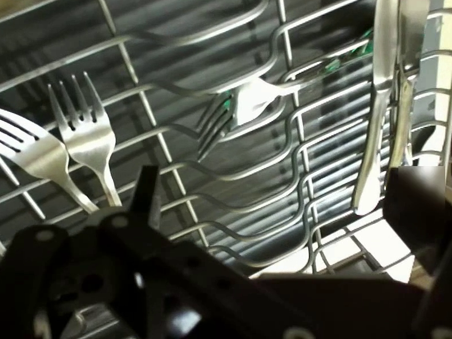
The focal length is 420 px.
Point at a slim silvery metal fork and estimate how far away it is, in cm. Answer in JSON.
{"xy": [85, 129], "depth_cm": 23.1}
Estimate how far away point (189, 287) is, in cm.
8.3
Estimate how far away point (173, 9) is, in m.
0.227
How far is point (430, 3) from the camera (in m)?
0.260
